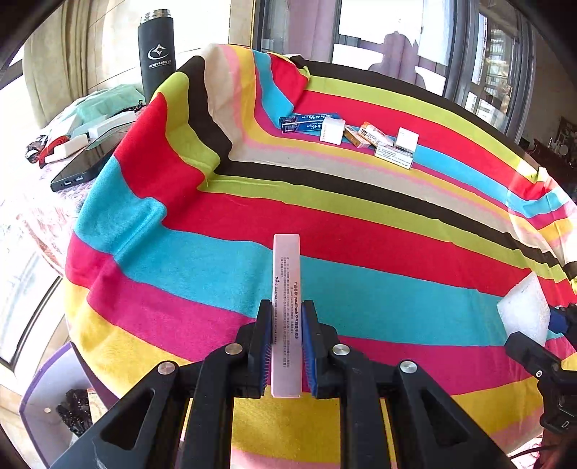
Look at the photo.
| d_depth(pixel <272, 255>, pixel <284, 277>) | 7 centimetres |
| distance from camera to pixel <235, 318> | 14 centimetres |
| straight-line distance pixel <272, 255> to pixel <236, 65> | 29 centimetres |
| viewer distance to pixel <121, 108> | 35 centimetres |
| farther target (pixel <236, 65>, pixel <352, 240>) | Pixel <236, 65> |
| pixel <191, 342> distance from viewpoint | 13 centimetres |
